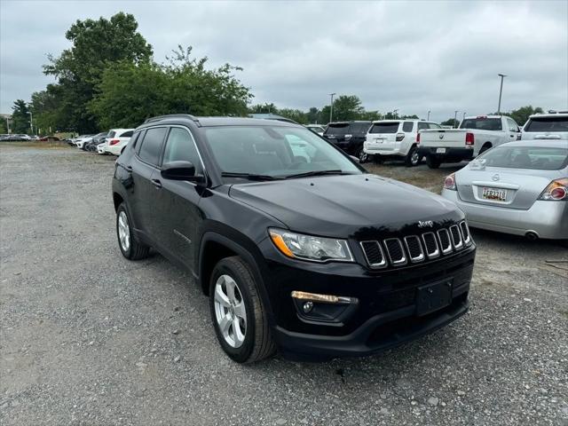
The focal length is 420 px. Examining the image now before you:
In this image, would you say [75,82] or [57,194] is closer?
[57,194]

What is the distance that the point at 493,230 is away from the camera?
18.4ft

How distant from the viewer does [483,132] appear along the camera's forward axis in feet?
41.7

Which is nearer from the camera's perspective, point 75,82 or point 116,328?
point 116,328

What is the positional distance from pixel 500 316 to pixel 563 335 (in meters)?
0.47

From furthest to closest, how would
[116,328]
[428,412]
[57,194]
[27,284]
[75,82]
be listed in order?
[75,82] > [57,194] > [27,284] > [116,328] > [428,412]

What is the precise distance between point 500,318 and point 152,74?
22.7 meters

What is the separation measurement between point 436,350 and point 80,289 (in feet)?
11.4

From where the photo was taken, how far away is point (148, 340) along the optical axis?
132 inches

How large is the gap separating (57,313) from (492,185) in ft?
17.4

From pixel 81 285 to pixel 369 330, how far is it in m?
3.34

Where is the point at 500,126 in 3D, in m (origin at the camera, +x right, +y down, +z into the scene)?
(6.80, -2.71, 13.27)

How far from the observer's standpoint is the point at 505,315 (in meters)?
3.72

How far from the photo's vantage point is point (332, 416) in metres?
2.49

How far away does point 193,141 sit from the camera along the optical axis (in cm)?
367

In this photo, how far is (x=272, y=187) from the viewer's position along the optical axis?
122 inches

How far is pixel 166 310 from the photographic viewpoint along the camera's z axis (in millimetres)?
3875

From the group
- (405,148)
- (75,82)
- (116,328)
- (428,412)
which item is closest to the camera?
(428,412)

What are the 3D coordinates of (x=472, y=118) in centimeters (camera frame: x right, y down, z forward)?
(624, -313, 1402)

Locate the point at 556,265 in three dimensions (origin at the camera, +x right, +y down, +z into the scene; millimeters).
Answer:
(3248, 629, 5039)

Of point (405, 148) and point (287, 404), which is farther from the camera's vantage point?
point (405, 148)

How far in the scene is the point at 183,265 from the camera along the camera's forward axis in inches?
146

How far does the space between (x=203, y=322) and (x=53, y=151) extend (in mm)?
34871
